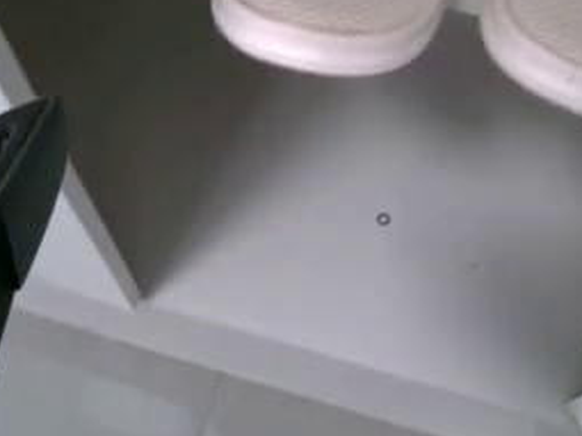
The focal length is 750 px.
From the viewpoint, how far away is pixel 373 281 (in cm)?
42.2

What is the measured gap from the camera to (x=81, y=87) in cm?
47.9

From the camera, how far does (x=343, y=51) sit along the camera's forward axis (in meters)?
0.20

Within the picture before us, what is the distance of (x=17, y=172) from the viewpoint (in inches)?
4.08

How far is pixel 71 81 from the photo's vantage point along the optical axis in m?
0.48

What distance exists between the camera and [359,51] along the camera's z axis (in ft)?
0.66

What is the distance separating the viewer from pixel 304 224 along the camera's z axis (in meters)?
0.43

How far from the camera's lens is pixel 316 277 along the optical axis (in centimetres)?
42.2

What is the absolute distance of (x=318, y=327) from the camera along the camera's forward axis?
41.5cm
